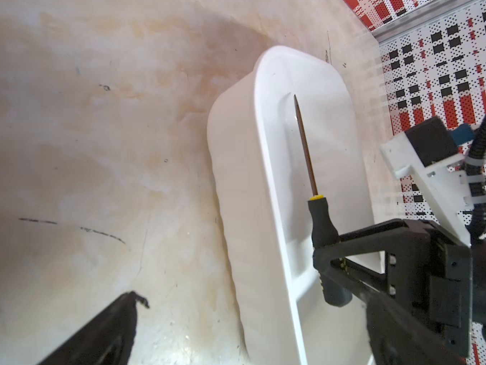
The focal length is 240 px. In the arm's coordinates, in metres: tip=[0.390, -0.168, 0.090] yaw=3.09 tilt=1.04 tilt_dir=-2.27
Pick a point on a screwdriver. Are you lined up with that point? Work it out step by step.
Screwdriver: pixel (324, 233)
Going straight down, the gripper lands at: (152, 284)
Gap right in the picture: about 0.139 m
Gap up in the picture: about 0.032 m
Picture right, in the arm's axes = (cos(yaw), sin(yaw)) = (cos(3.09), sin(3.09)) = (-0.999, 0.052)
Picture up, in the arm's axes = (-sin(yaw), cos(yaw)) = (-0.052, -0.999)
Move = gap right * picture right + gap up * picture up = 0.139 * (-0.999, 0.052) + 0.032 * (-0.052, -0.999) = (-0.141, -0.025) m
New position = tip + move = (0.390, -0.168) + (-0.141, -0.025) = (0.249, -0.193) m
Distance to move = sqrt((-0.141)^2 + (-0.025)^2) = 0.143 m
Lined up (within 0.02 m)? 0.143 >= 0.02, so no
